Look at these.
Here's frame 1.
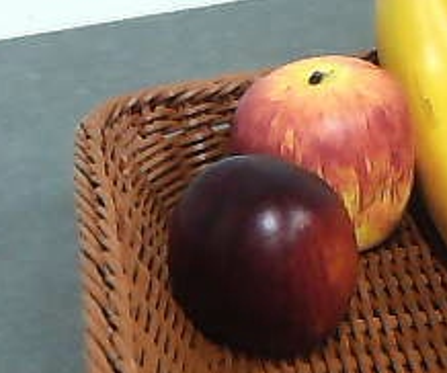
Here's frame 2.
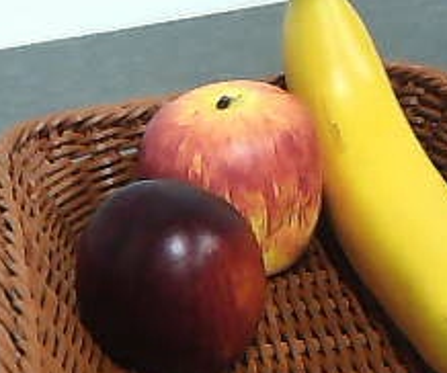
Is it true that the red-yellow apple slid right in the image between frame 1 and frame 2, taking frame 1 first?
no
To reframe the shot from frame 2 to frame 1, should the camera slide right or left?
left
